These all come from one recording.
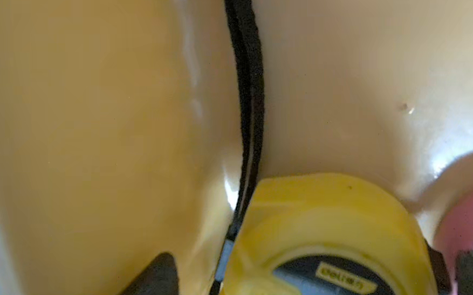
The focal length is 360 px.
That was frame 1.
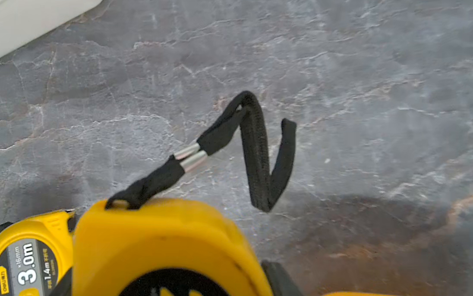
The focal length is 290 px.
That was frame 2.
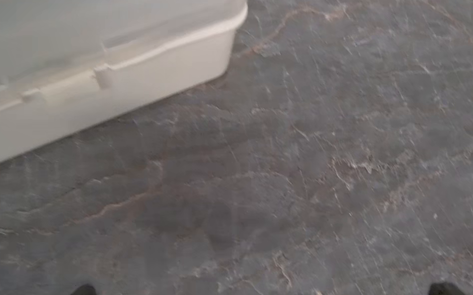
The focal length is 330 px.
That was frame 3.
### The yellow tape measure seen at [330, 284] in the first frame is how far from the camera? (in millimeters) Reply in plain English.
Maybe 100 millimetres.

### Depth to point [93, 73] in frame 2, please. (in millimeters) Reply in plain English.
Depth: 205 millimetres.

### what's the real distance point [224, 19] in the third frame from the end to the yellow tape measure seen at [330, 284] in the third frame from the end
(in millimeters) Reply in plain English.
I get 77 millimetres.

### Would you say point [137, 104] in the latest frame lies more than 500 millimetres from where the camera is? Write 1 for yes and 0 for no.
0

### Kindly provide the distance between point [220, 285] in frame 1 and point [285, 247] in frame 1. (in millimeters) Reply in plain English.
Just about 28 millimetres.

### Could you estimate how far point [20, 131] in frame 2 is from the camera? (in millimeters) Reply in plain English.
About 192 millimetres.

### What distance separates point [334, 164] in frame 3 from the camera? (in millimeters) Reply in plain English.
276 millimetres or so.

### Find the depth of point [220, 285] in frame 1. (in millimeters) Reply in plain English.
It's roughly 121 millimetres from the lens.

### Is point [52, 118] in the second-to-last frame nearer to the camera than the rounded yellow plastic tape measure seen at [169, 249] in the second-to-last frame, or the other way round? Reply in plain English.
Closer: the rounded yellow plastic tape measure seen at [169, 249] in the second-to-last frame

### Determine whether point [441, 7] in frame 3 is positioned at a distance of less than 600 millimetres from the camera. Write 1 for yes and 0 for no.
1

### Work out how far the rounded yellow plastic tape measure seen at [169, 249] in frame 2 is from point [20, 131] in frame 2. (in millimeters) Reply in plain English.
That's roughly 193 millimetres.

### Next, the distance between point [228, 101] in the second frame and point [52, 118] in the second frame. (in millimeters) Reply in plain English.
My estimate is 138 millimetres.

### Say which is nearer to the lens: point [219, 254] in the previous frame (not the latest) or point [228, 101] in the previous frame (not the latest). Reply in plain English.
Point [219, 254] in the previous frame (not the latest) sits closer.

